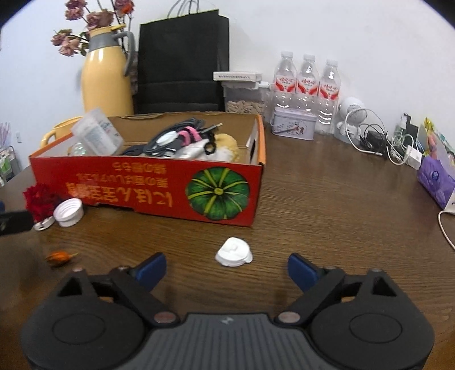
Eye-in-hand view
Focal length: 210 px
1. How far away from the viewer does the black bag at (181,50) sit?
About 43.9 centimetres.
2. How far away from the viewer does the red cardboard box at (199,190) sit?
About 19.7 centimetres.
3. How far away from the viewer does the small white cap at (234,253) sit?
About 17.9 centimetres.
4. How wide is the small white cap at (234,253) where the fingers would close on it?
Around 2.6 centimetres across.
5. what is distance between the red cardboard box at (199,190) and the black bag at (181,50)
The distance is about 47.2 centimetres.
